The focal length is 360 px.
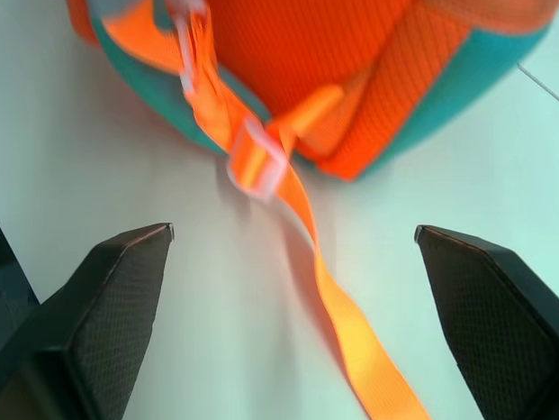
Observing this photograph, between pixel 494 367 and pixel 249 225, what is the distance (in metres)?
0.132

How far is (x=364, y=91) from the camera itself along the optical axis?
0.454 ft

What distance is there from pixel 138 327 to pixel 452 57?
0.397ft

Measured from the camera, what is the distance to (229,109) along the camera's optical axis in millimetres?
148

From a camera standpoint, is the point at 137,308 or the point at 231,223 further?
the point at 231,223

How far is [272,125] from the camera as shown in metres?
0.148

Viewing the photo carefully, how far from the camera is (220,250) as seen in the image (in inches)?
6.99

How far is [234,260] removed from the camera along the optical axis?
0.580 ft

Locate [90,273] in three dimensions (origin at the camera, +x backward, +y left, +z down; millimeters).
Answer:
(-65, 35, 12)

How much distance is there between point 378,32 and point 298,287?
0.115 meters

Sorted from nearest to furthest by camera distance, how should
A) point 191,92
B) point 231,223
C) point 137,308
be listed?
point 137,308 < point 191,92 < point 231,223

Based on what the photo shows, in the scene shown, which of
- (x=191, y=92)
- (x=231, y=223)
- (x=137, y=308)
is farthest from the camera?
(x=231, y=223)

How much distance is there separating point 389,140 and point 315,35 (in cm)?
5.3

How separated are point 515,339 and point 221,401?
0.122 m

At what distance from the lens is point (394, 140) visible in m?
0.154

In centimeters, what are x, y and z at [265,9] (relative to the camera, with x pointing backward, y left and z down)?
(-13.3, 0.5, -7.6)

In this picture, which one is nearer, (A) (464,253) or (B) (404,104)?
(A) (464,253)

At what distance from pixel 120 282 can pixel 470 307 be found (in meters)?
0.072

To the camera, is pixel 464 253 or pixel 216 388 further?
pixel 216 388

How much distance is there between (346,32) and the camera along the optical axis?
0.124 metres

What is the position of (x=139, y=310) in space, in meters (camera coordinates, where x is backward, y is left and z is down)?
(-0.077, 0.031, 0.022)

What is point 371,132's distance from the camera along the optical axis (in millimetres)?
152

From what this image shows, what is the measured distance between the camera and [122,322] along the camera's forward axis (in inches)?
2.68
